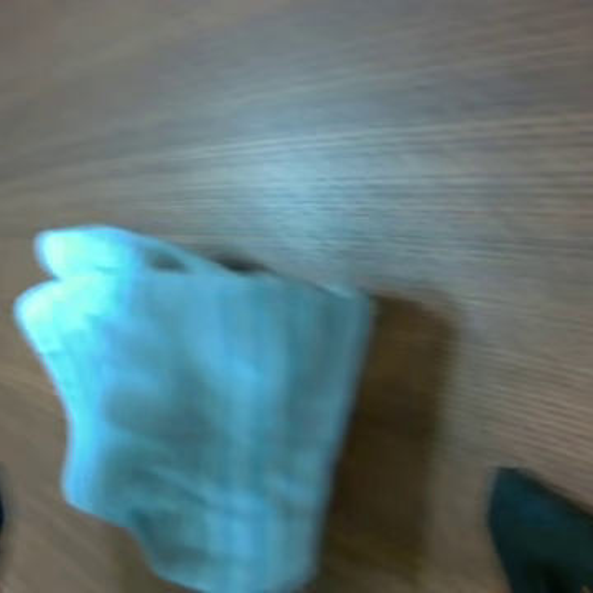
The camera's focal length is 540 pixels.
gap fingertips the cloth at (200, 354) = 3in.
